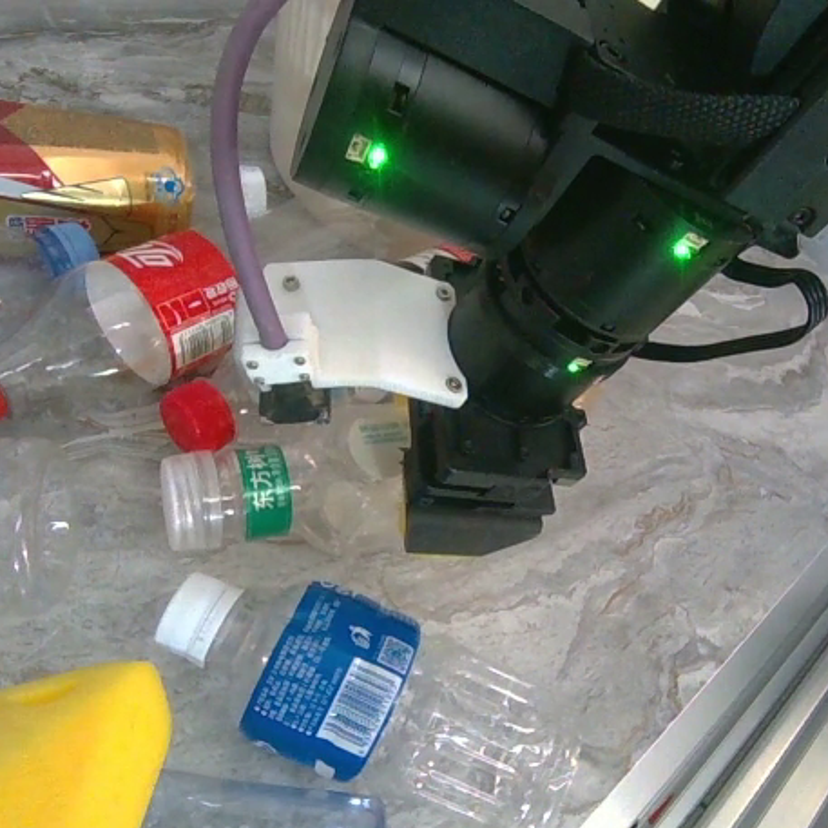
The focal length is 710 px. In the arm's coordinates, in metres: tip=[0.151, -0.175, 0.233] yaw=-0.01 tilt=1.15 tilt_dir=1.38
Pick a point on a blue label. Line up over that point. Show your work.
Blue label: at (337, 671)
Where the gripper would land: below the picture
Error right in the picture ~ -0.003 m
Error up in the picture ~ 0.058 m
Picture right, in the arm's axes = (cos(yaw), sin(yaw)) = (cos(-0.01), sin(-0.01)) = (1.000, -0.010)
Picture up, in the arm's axes = (-sin(yaw), cos(yaw)) = (0.010, 1.000)
Move = error right * picture right + error up * picture up = -0.003 * (1.000, -0.010) + 0.058 * (0.010, 1.000) = (-0.002, 0.058) m
Goal = tip + move = (0.151, -0.175) + (-0.002, 0.058) = (0.149, -0.117) m
Length of the move = sqrt((-0.002)**2 + 0.058**2) = 0.058 m
Already lined up (within 0.02 m)? 0.058 >= 0.02, so no
